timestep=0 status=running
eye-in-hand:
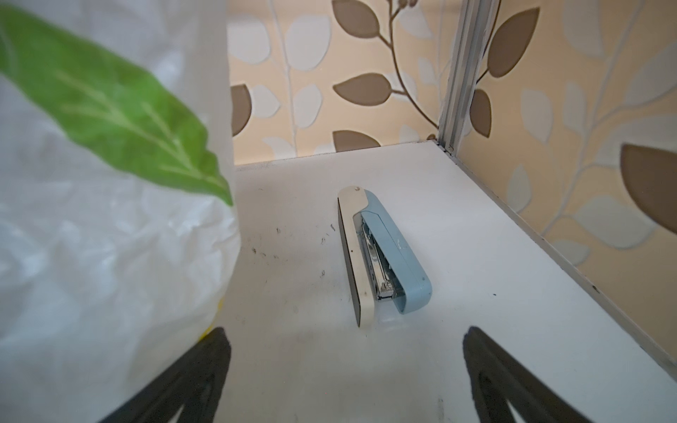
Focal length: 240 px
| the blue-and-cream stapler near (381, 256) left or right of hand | right |
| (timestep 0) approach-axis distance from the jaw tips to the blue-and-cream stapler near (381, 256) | 123 millimetres |
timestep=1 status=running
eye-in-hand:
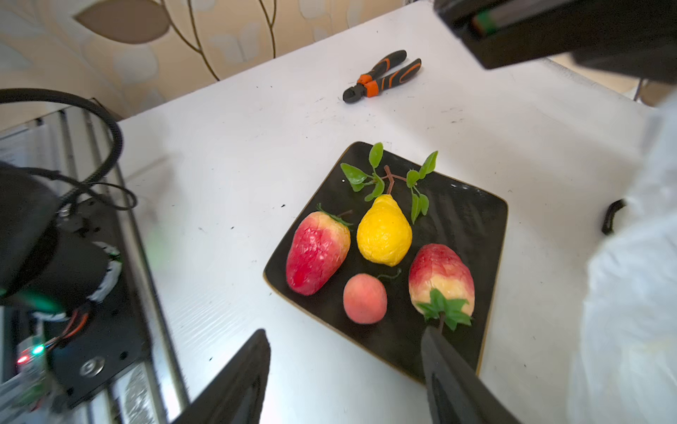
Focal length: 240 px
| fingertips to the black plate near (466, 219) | 218 millimetres |
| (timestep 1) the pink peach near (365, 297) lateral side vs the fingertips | right |
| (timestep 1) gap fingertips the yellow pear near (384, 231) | 123 millimetres |
